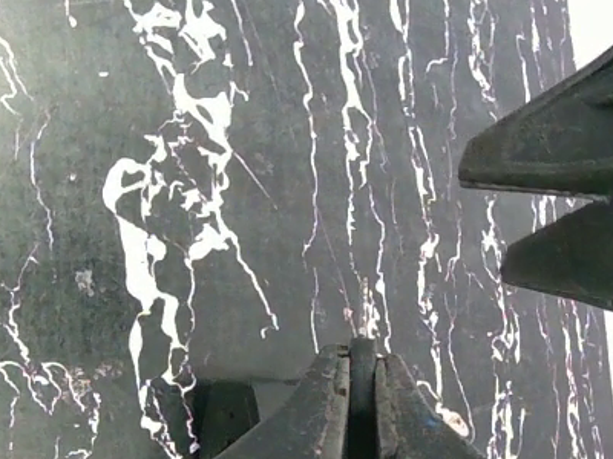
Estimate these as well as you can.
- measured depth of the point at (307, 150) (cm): 30.5
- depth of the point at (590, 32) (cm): 68.3
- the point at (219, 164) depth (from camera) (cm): 26.3
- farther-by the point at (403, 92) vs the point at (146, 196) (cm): 14.9
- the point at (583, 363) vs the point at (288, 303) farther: point at (583, 363)
